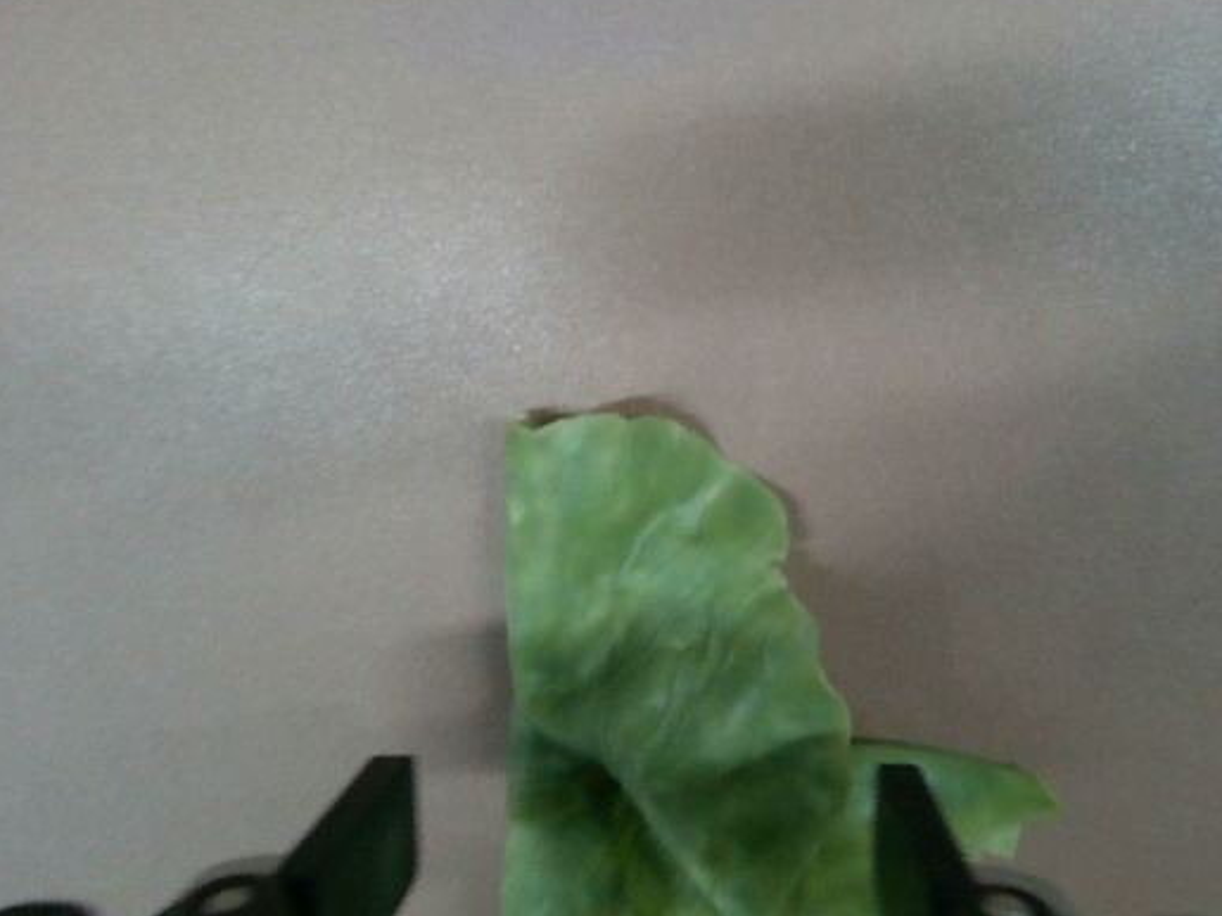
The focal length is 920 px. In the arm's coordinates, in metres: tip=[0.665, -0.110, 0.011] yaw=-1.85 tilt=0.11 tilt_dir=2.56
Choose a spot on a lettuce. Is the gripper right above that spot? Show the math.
Lettuce: pixel (660, 722)
Going straight down, the gripper lands at: (645, 818)
Offset right in the image: about 0.003 m
Offset up in the image: about 0.019 m
Image right, in the arm's axes = (cos(yaw), sin(yaw)) = (cos(-1.85), sin(-1.85)) = (-0.276, -0.961)
Image up, in the arm's axes = (-sin(yaw), cos(yaw)) = (0.961, -0.276)
Move = offset right * image right + offset up * image up = 0.003 * (-0.276, -0.961) + 0.019 * (0.961, -0.276) = (0.017, -0.008) m
New position = tip + move = (0.665, -0.110) + (0.017, -0.008) = (0.682, -0.118) m
Distance to move = sqrt(0.017^2 + (-0.008)^2) = 0.019 m
Lined up (within 0.02 m)? 0.019 < 0.02, so yes
